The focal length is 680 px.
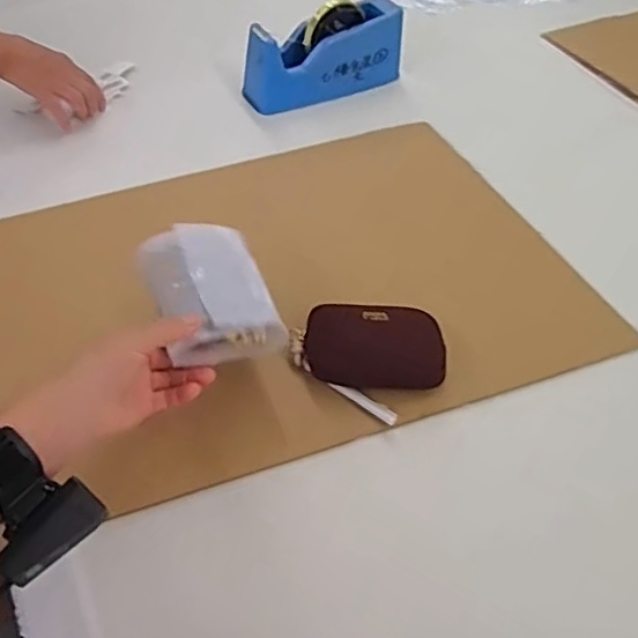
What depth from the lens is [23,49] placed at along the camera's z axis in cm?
75.5

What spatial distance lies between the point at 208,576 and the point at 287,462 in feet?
0.353

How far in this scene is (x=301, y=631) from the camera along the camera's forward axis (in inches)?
18.13

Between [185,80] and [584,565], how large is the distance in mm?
723

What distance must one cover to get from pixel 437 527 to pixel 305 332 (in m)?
0.186

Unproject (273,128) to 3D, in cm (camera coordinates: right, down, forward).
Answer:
(-6.2, -24.2, 86.1)

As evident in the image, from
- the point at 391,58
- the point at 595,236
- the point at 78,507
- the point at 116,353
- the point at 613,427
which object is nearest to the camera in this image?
the point at 78,507

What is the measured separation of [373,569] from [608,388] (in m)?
0.260

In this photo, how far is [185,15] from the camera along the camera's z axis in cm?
99.5

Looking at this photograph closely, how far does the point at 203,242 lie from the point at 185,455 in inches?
7.13

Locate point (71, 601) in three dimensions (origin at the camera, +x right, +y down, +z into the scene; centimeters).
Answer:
(-16.9, 19.1, 44.6)

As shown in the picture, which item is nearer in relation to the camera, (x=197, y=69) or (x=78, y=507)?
(x=78, y=507)

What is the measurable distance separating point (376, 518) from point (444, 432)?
0.312ft

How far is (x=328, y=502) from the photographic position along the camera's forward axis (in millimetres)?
526

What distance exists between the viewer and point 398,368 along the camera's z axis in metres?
0.584

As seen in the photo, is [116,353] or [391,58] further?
[391,58]

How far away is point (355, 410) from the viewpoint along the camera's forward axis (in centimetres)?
57.1

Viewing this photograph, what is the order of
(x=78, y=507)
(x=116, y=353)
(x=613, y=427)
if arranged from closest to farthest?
(x=78, y=507) < (x=116, y=353) < (x=613, y=427)

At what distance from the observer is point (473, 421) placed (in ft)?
1.918

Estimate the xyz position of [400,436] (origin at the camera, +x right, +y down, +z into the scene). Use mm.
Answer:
(60, 93, 568)

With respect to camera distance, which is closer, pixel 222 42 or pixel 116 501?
pixel 116 501

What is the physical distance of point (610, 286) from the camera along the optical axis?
67.4 centimetres

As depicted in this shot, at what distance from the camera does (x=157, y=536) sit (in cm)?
48.2
